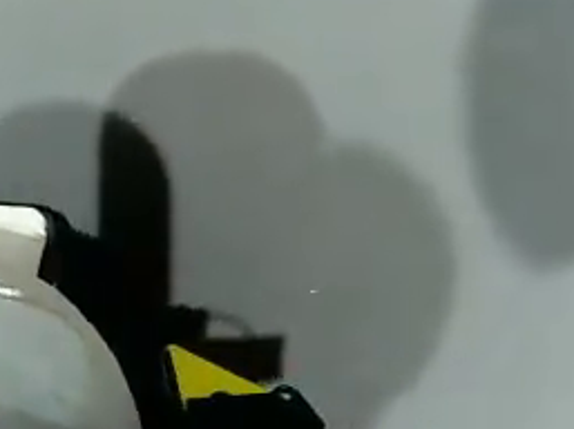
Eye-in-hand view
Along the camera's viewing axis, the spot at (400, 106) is 16.5 cm out.
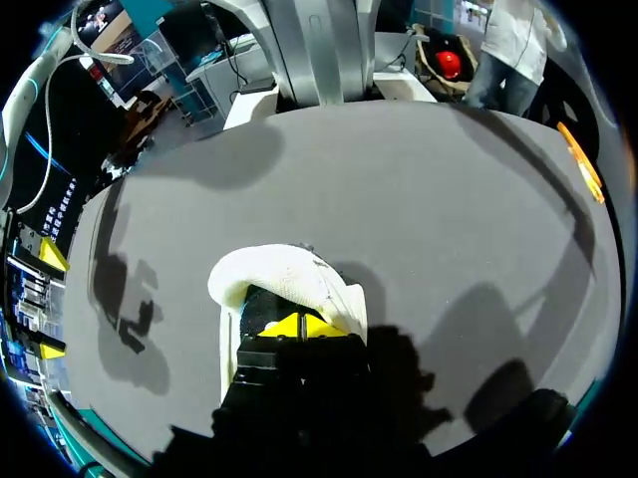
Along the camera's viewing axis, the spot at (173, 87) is 135.3 cm out.
